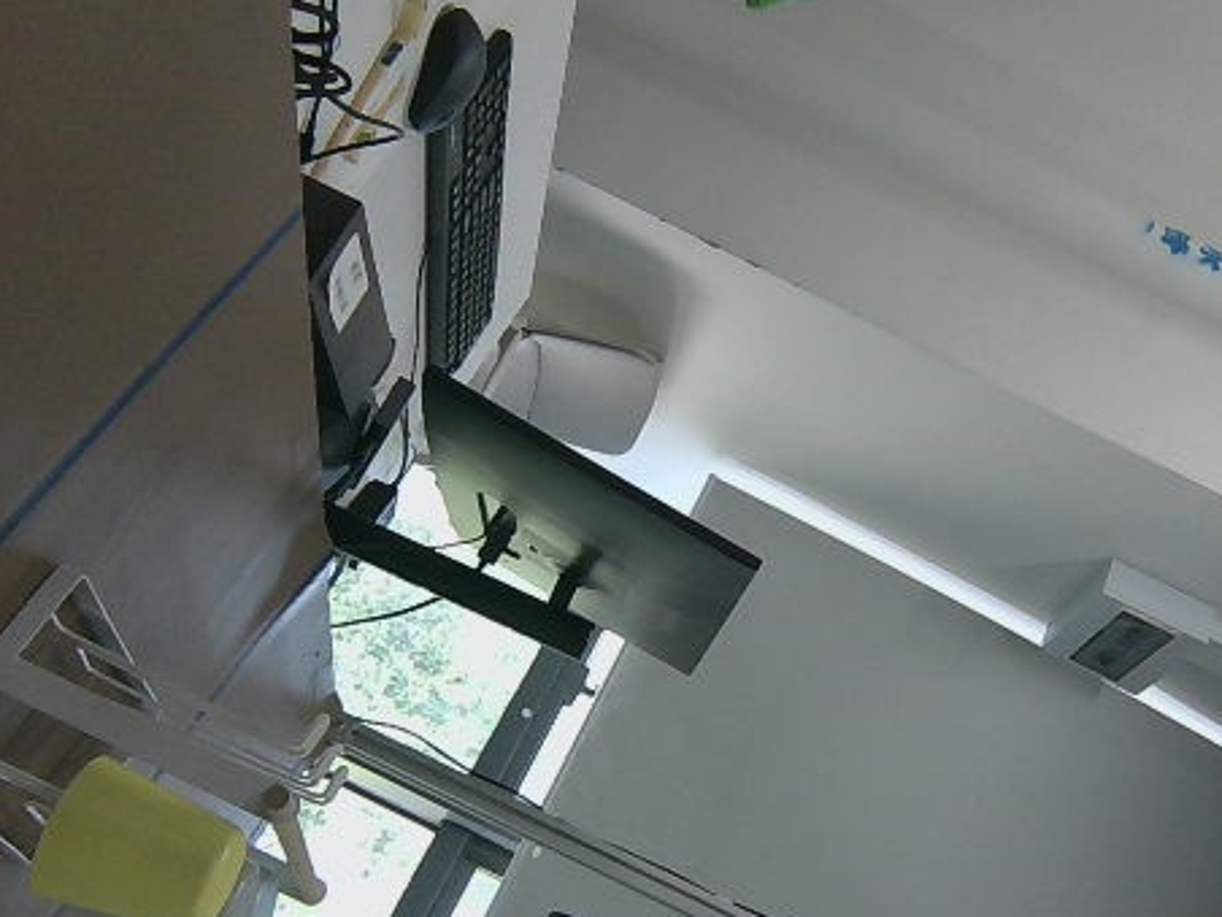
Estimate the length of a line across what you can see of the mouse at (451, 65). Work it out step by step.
Real size ≈ 10.3 cm
Opposite edges: (430, 131), (469, 13)
Size in pixels = √((469 − 430)² + (131 − 13)²) = 124 px
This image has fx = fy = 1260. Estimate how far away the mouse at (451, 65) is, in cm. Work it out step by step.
Depth = focal length × real size / size in pixels = 1260 × 10.3 / 124 = 104.7 cm
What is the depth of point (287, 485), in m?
0.94
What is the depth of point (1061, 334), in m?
2.39
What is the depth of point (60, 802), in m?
0.62
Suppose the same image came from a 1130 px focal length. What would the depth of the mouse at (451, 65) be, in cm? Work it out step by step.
Depth = focal length × real size / size in pixels = 1130 × 10.3 / 124 = 93.9 cm
